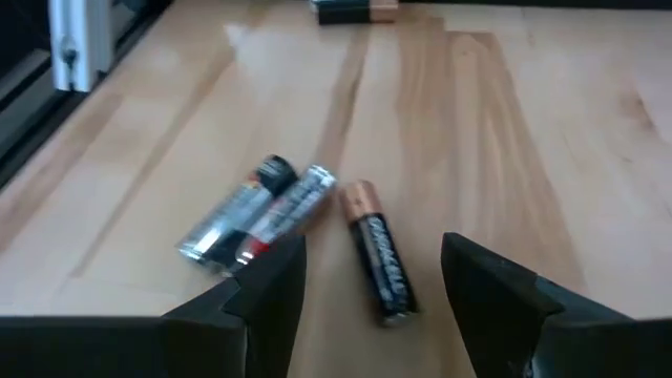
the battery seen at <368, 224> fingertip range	9 mm.
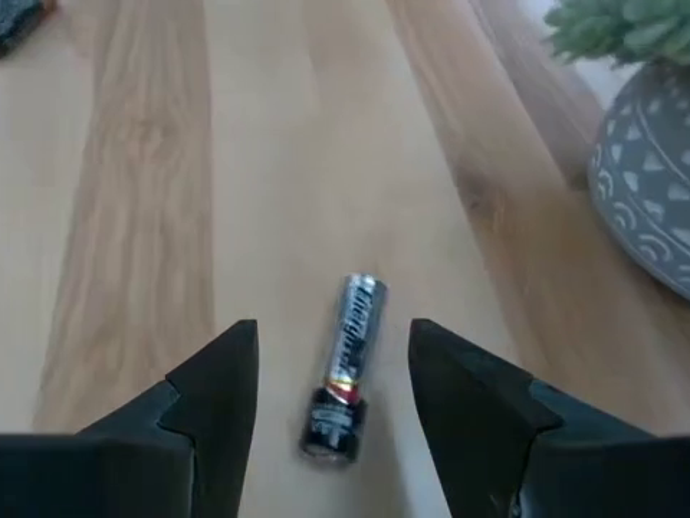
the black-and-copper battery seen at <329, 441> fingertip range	23 mm.
